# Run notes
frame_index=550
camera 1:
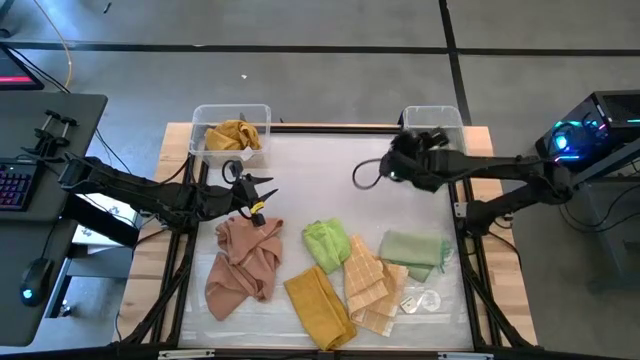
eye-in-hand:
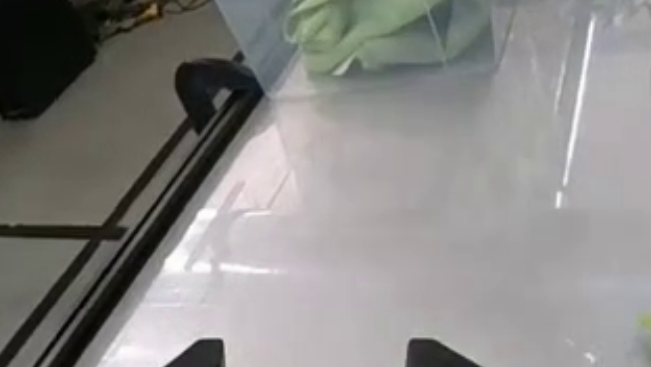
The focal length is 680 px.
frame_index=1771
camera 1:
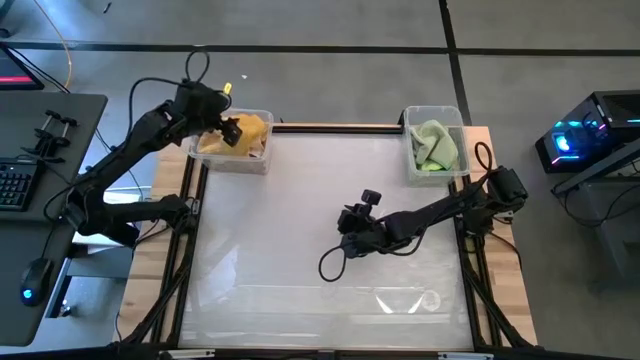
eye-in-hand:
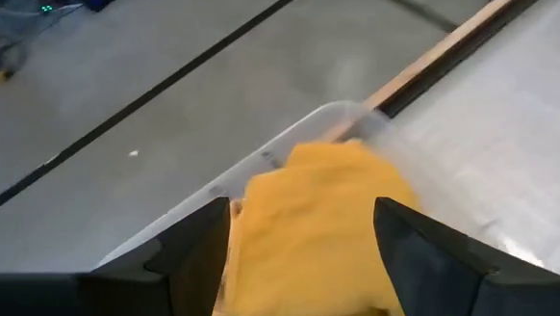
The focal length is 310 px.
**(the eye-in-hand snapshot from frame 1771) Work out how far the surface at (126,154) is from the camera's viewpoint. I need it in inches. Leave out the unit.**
63.2

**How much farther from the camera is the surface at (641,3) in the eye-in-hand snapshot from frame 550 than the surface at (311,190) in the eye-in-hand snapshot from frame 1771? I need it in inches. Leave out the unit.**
13.3

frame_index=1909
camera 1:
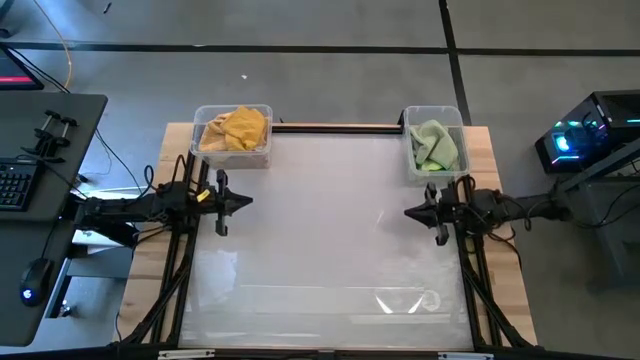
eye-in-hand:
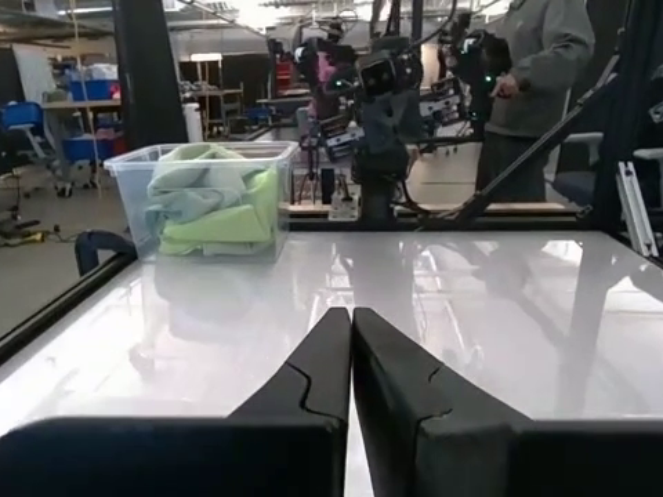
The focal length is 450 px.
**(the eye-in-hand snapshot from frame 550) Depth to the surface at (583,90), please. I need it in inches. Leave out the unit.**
19.7

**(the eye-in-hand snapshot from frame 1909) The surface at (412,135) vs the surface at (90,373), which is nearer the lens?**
surface at (90,373)

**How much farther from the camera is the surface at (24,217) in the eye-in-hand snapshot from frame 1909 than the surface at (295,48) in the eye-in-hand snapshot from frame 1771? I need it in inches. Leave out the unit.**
85.2

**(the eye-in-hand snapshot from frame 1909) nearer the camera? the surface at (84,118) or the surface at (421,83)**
surface at (421,83)

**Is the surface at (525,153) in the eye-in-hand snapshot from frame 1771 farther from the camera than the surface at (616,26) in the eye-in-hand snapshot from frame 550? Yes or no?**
no

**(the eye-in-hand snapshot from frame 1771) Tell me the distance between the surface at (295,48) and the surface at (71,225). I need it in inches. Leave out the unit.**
56.8

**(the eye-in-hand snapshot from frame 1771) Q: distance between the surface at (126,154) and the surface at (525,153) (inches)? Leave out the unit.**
65.1

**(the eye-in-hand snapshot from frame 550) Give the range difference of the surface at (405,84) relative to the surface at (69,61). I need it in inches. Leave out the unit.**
-115.9

